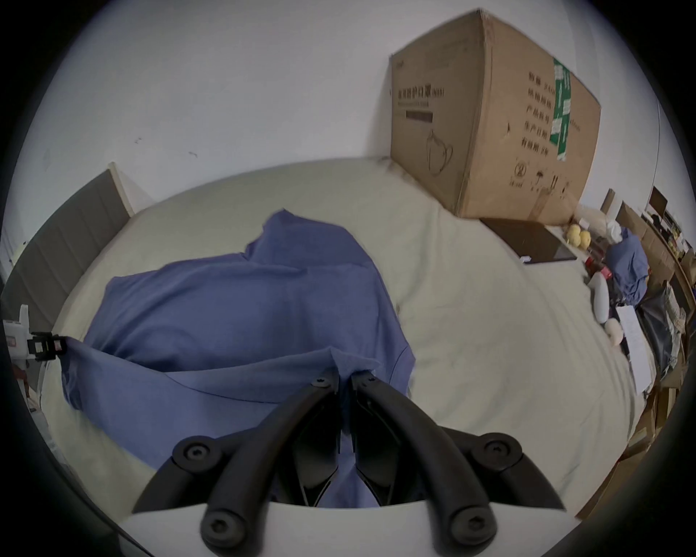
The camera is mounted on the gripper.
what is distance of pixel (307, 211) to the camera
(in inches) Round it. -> roughly 17 in
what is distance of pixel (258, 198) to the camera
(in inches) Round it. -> roughly 20 in
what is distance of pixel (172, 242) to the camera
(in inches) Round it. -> roughly 16 in
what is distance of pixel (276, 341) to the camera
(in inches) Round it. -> roughly 8 in
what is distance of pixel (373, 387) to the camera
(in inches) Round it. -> roughly 3 in
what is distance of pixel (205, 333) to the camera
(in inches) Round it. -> roughly 8 in
